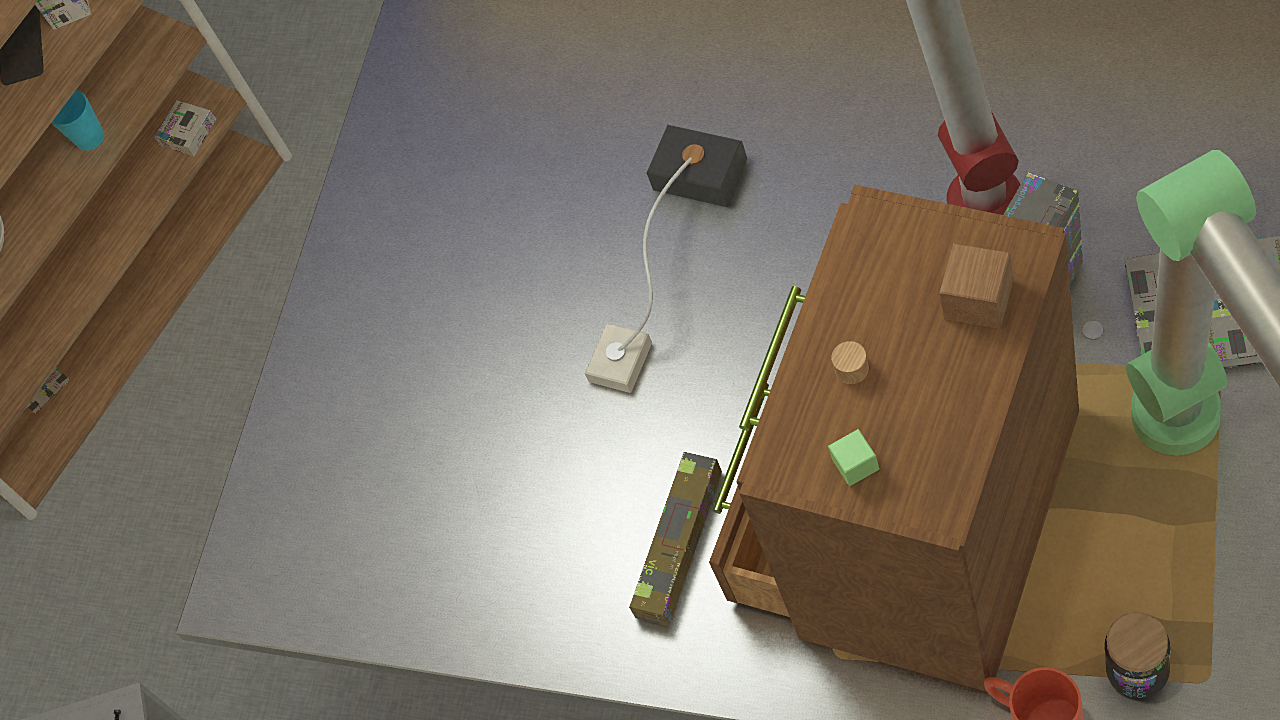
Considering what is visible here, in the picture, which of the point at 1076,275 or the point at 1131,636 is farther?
the point at 1076,275

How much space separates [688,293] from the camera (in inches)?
107.45

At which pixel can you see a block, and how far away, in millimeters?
(976, 286), 2127 millimeters

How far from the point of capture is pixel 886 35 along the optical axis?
284.5 cm

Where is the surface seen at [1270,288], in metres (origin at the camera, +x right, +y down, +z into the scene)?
(0.571, -0.065, 2.005)

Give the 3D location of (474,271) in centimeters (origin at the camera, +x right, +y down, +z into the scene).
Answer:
(-21.0, -11.2, 280.9)

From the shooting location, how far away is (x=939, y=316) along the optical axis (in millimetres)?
2184

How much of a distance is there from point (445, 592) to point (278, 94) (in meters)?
1.82

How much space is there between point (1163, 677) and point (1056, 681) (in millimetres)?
113

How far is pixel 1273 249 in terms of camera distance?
256.8 cm

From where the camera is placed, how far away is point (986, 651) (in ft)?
7.63

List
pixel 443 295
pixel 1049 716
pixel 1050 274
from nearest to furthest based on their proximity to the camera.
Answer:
pixel 1050 274 → pixel 1049 716 → pixel 443 295

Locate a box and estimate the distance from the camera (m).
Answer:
(675, 539), 2.540 m

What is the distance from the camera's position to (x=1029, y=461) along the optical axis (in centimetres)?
230.5

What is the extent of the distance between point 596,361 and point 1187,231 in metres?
0.86

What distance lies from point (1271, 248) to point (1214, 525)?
0.35 m

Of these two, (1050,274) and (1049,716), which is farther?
(1049,716)

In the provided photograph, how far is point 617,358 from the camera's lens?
2670 mm

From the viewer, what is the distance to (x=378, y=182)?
290.4 centimetres
